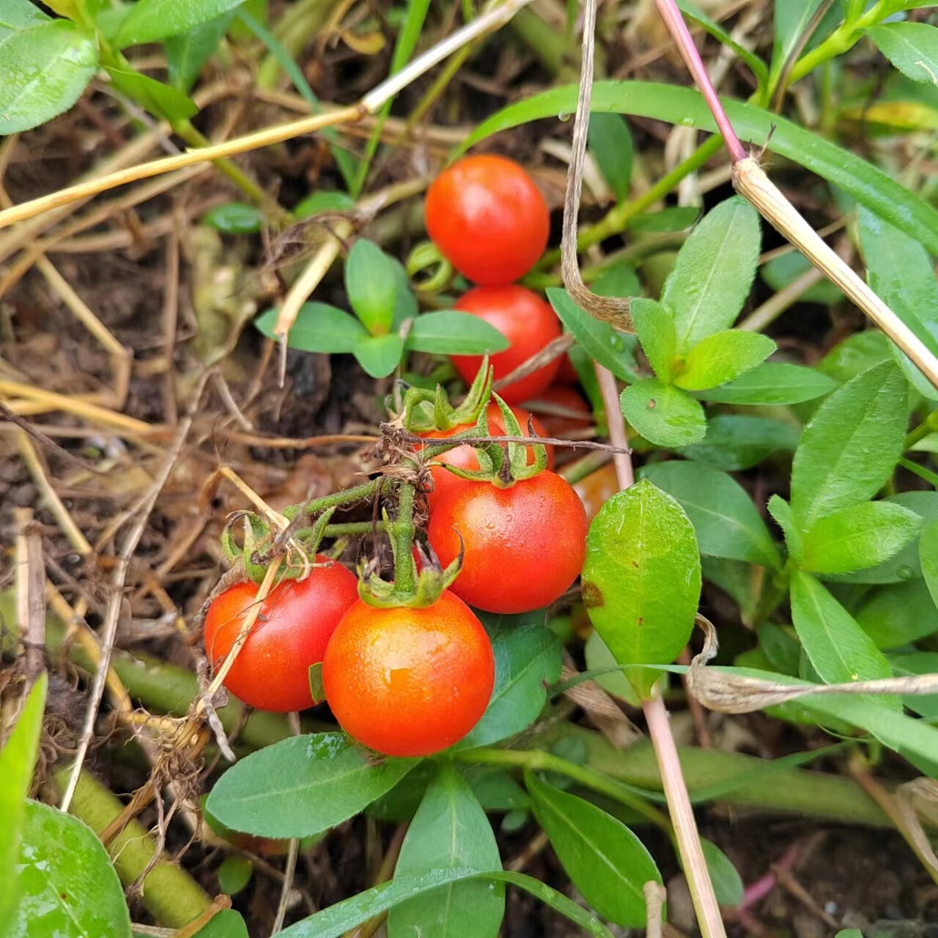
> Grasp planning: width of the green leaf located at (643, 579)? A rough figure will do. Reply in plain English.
I'd say 19 mm.
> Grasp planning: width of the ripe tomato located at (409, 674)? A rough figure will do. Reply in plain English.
I'd say 25 mm.
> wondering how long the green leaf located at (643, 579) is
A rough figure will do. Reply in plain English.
Around 34 mm, longest side.
